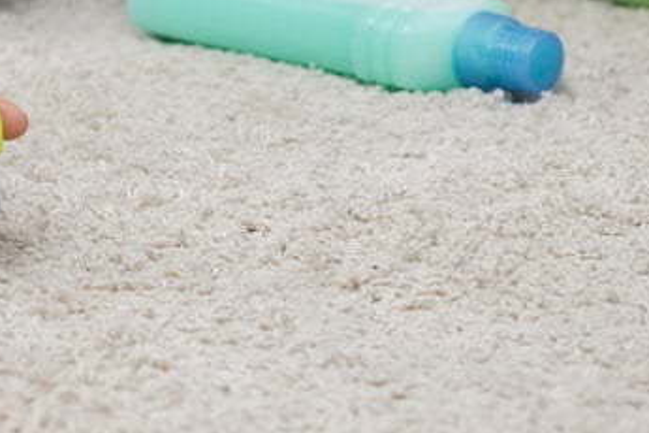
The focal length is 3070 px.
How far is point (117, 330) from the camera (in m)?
1.527
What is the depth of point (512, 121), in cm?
182.3
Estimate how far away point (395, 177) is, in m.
1.727
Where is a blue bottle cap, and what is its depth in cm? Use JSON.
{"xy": [506, 55], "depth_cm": 185.6}
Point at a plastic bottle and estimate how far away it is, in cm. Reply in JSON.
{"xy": [341, 23], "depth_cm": 193.2}
